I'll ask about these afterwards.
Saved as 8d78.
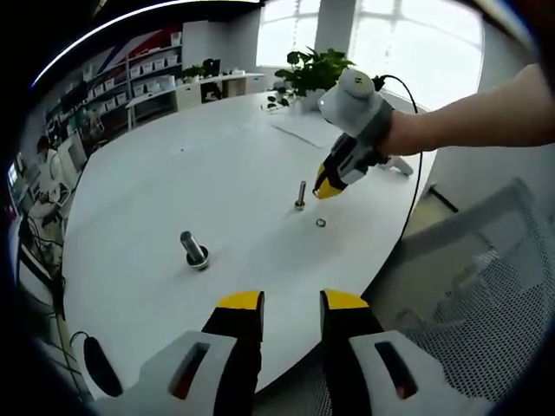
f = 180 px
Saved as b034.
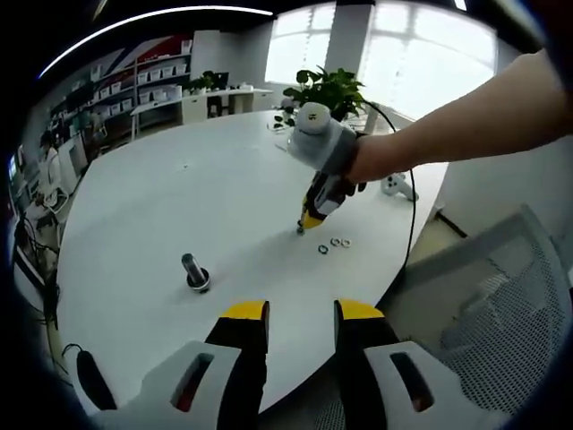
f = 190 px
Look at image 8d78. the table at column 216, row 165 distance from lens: 0.433 m
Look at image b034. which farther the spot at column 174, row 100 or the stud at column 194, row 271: the spot at column 174, row 100
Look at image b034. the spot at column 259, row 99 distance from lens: 2.899 m
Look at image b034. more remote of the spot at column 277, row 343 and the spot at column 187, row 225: the spot at column 187, row 225
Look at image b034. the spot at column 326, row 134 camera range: 0.197 m
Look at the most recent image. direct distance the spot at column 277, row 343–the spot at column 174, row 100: 3.247 m
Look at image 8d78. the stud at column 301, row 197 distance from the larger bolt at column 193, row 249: 0.200 m
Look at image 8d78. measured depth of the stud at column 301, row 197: 0.328 m
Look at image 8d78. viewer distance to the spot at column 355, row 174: 0.233 m
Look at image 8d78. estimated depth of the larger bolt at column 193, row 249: 0.217 m
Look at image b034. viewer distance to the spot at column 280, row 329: 0.221 m
